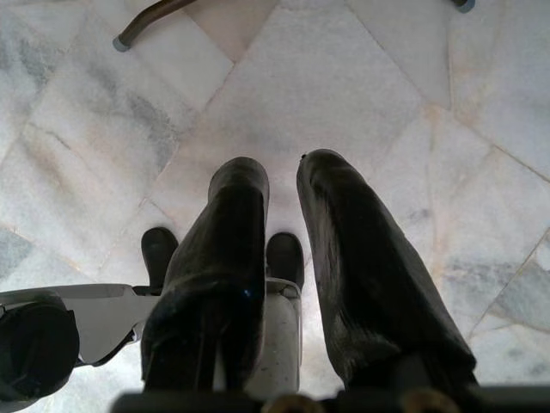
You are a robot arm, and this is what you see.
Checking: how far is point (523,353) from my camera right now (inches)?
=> 25.0 inches
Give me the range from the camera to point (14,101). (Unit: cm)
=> 66.2 centimeters
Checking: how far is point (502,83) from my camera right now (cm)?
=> 62.8 centimeters
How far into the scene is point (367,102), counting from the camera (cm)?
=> 63.8 centimeters
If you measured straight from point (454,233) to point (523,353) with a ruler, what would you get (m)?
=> 0.256 meters
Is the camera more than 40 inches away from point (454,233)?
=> no
